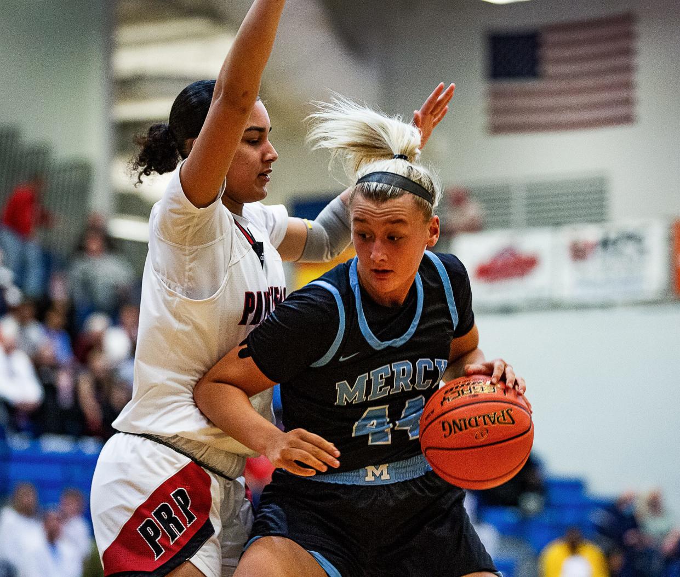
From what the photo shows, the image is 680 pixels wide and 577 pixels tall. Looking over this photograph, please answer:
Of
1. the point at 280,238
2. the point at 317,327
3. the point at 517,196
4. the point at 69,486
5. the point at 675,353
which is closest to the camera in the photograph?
the point at 317,327

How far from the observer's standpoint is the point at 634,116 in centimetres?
1469

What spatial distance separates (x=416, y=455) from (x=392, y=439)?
0.11m

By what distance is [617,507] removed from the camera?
11008 mm

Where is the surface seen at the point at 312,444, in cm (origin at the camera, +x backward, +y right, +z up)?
(-227, -7, -38)

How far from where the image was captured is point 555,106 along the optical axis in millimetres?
15125

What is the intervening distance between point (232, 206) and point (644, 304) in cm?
1102

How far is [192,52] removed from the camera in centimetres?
1373

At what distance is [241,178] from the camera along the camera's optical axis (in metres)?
2.77

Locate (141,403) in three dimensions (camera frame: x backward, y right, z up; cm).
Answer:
(-268, -57, -33)

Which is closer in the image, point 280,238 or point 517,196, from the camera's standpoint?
point 280,238

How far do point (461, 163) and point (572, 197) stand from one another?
6.72 feet

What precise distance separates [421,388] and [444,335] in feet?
0.57

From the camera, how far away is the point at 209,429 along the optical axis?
2633 millimetres

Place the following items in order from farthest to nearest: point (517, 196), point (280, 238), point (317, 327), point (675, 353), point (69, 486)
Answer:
point (517, 196) > point (675, 353) > point (69, 486) > point (280, 238) > point (317, 327)

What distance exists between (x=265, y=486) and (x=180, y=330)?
0.58 m

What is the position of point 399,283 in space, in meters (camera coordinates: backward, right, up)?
(-2.60, 0.17, 0.01)

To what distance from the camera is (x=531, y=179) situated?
594 inches

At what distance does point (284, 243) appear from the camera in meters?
3.32

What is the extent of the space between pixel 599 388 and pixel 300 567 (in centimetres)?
1138

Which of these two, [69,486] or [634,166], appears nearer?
[69,486]

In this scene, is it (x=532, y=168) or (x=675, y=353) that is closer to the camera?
(x=675, y=353)

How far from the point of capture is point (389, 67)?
1630 centimetres
